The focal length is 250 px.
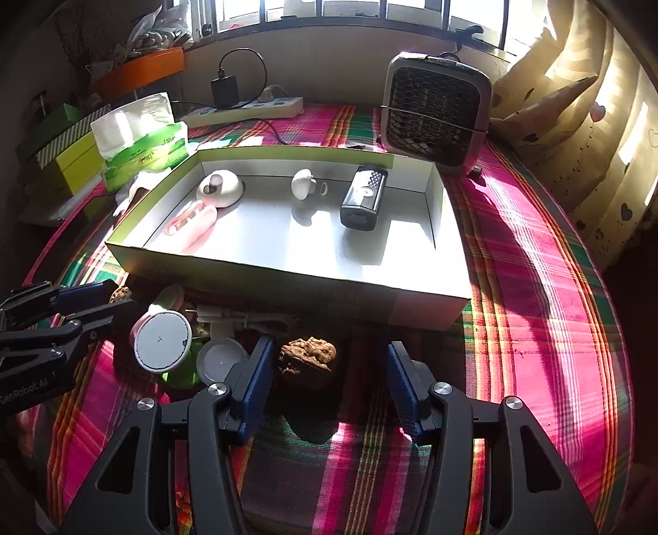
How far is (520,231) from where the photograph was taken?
0.199m

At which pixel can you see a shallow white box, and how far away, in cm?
(288, 278), 12.0 cm

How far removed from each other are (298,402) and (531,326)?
16.3 centimetres

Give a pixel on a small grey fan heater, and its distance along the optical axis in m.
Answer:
(436, 111), 0.200 m

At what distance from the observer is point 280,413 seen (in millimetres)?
111

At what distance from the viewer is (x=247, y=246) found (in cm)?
17.8

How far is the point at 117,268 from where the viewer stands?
0.555 ft

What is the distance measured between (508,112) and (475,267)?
0.444 m

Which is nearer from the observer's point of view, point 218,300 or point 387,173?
point 218,300

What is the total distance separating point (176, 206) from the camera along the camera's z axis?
0.702 feet

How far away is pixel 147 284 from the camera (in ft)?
0.520

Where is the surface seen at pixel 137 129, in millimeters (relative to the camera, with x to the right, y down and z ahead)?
(-266, -206, 237)

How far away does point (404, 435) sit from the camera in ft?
0.337

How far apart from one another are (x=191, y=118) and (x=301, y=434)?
0.556 meters

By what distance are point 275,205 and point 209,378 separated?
0.151 metres

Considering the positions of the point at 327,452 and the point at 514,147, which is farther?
the point at 514,147

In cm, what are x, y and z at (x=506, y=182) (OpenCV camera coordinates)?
(24.3, -12.6, 26.3)

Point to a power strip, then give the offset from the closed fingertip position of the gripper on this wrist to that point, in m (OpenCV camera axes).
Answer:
(246,109), offset (-0.146, -0.341, 0.244)

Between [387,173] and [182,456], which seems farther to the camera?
[387,173]

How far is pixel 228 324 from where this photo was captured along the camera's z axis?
131 mm
